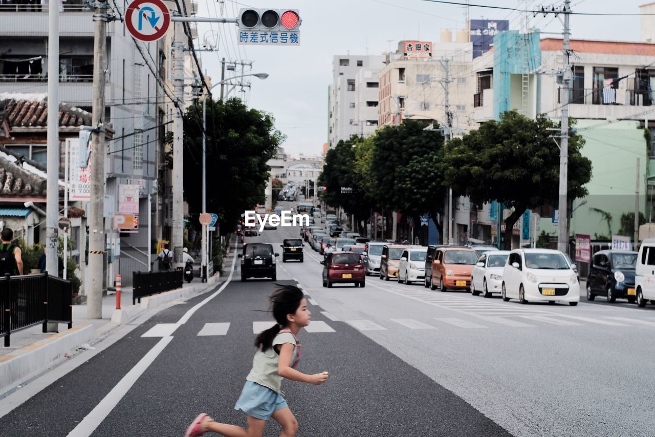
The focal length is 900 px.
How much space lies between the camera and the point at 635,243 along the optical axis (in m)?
48.6

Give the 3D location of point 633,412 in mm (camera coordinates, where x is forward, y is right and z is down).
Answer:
(8758, 2988, 1896)

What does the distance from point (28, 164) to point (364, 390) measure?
24539 millimetres

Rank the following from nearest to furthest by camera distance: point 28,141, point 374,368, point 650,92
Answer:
point 374,368 → point 28,141 → point 650,92

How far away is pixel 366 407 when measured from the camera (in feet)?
30.1

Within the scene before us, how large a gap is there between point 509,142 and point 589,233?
9039 millimetres

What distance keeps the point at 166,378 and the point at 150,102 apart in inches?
1482

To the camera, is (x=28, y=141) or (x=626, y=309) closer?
(x=626, y=309)

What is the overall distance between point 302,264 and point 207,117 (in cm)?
2050

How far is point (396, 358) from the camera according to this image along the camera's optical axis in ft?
43.0

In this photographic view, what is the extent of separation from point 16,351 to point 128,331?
6909mm

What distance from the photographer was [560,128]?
1921 inches

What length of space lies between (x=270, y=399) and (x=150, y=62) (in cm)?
4663

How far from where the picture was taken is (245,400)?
618 centimetres

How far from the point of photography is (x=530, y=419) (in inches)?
332

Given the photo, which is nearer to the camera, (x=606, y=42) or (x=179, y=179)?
(x=179, y=179)

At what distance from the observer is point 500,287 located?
3222cm

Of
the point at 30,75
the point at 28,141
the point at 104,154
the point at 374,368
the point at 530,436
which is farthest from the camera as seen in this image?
the point at 30,75

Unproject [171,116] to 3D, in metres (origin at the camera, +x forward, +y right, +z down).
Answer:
(60.75, -10.56, -6.94)

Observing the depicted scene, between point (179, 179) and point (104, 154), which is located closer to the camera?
point (104, 154)

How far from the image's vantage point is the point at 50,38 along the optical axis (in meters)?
16.9

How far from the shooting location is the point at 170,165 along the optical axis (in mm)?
63906

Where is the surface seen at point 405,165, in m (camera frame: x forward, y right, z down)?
(74.81, 6.52, -4.44)
